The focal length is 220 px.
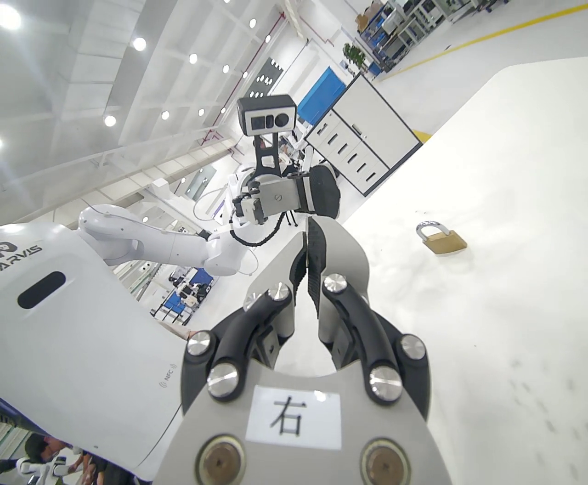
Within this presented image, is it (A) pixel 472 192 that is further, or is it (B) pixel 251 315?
(A) pixel 472 192

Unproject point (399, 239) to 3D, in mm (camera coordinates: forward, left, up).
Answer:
(409, -186, -19)

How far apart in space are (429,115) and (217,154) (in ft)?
18.066

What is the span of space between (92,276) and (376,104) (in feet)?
7.853

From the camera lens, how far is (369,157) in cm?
226.5

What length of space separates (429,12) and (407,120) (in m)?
3.522

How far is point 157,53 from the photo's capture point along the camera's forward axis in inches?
135.54

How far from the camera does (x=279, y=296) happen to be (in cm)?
8.4

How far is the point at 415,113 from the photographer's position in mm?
2889

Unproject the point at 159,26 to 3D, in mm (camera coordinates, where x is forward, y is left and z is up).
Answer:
(3109, 2243, 3213)

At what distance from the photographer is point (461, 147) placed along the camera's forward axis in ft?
1.353

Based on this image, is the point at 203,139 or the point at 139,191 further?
the point at 203,139

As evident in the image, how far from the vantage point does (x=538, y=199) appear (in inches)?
9.44

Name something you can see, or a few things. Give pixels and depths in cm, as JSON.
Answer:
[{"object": "brass padlock", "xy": [443, 238], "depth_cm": 29.0}]

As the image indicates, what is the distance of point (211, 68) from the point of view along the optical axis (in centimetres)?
495.7

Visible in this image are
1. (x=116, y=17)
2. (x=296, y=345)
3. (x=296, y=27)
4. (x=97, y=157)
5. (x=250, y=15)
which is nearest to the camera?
(x=296, y=345)

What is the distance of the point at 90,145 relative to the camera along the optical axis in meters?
3.530

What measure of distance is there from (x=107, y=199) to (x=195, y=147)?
2853mm
